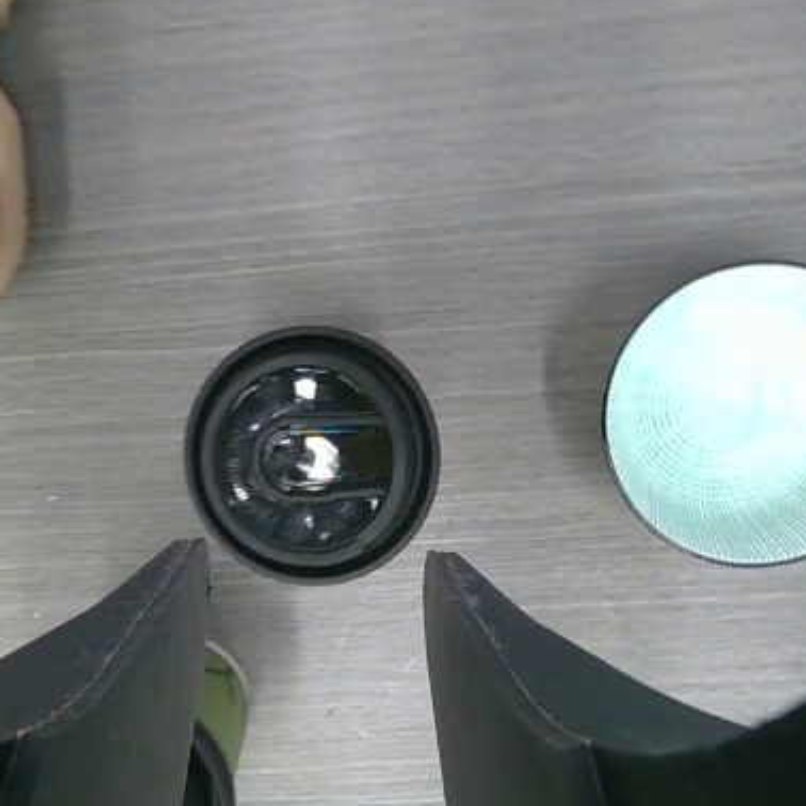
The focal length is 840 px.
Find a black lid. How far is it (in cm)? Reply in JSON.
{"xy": [312, 433], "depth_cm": 27.5}
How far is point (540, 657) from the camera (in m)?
0.09
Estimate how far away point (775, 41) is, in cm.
34.6
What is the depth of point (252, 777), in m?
0.40
